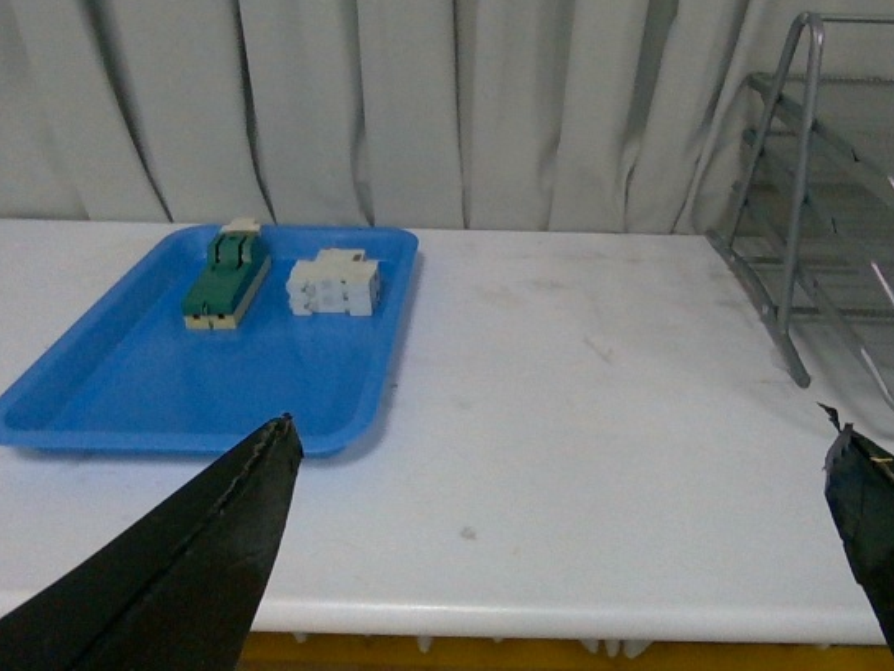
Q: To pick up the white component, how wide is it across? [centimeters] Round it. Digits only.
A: 8
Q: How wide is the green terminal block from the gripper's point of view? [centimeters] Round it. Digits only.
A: 5
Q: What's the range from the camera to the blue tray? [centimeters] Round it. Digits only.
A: 52
